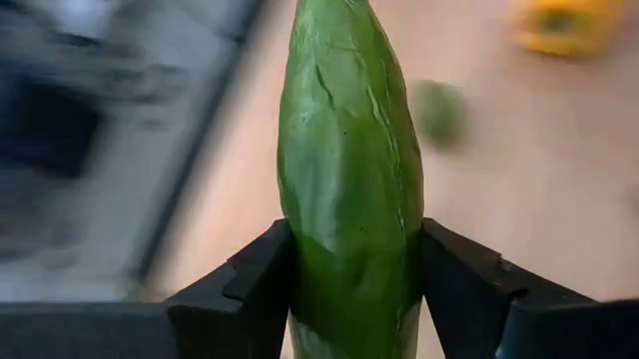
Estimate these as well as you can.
Between the spot at x=251, y=85 and the spot at x=543, y=71, the one more in the foreground is the spot at x=543, y=71.
The depth at the spot at x=355, y=110 is 0.086 m.
In camera coordinates, the spot at x=193, y=175 has a depth of 0.432 m.
The distance of the spot at x=543, y=71 from the spot at x=355, y=110 is about 0.299 m.
